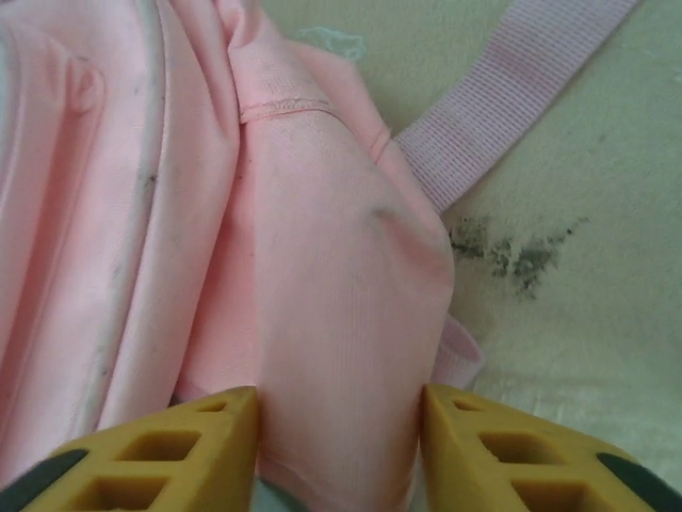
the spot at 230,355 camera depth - 3.9in
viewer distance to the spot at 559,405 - 4.3in
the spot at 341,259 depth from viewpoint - 3.2in
